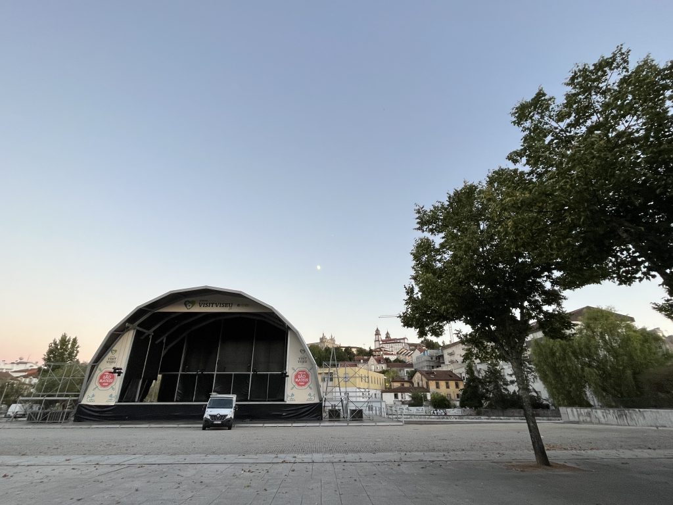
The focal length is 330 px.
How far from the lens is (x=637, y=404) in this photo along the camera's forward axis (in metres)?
23.2

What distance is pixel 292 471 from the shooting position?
7293 mm

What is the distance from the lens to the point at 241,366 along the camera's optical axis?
30.9 m

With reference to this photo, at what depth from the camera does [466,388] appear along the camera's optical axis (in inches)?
1766

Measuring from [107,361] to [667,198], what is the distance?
32.9 meters

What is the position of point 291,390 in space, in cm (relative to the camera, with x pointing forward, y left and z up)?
(2550, 350, -1071)

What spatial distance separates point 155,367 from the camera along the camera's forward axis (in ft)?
98.8

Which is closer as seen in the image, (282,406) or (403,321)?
(403,321)

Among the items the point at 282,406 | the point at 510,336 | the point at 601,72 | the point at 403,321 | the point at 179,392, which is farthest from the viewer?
the point at 179,392

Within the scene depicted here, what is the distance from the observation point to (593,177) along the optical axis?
5.92 m

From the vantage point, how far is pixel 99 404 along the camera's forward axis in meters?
24.5

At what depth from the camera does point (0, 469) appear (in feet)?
25.4

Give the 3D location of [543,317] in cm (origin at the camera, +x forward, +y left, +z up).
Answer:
(1009, -636, -201)

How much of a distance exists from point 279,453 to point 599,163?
1070 cm

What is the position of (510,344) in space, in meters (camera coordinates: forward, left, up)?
(9.61, -5.12, -2.71)

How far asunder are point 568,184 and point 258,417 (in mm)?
25462

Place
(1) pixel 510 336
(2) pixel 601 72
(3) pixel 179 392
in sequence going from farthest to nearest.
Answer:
(3) pixel 179 392 > (1) pixel 510 336 > (2) pixel 601 72

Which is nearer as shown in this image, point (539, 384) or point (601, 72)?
point (601, 72)

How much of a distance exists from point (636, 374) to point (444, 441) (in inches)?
875

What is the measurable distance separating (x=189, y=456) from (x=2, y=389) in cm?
5412

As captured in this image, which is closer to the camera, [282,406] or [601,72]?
[601,72]

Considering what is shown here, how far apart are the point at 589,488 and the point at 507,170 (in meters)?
7.53

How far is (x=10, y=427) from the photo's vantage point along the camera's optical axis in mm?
20953
